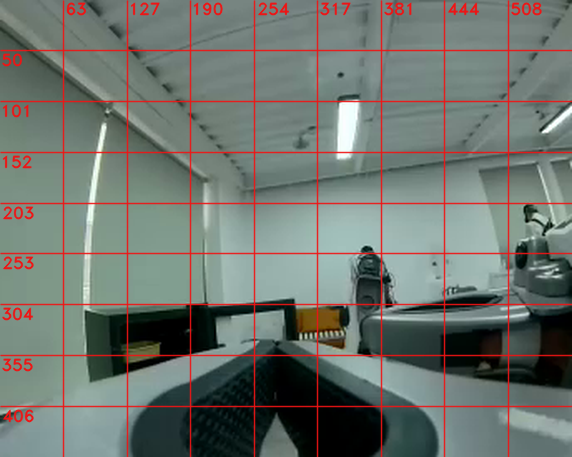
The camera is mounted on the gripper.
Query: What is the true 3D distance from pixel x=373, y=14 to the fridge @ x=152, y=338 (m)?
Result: 2.31 m
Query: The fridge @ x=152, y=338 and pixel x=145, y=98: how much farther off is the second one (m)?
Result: 0.92 m
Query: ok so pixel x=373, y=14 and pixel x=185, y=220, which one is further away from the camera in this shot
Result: pixel x=185, y=220
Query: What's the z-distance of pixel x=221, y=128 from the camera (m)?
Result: 2.78 m
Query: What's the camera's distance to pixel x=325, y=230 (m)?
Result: 3.86 m
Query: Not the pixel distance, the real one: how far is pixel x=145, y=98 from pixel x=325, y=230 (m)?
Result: 2.96 m
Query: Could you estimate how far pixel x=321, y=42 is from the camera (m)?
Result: 1.72 m
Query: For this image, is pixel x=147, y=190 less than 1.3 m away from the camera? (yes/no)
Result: no
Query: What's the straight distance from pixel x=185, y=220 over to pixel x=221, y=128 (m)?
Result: 1.17 m
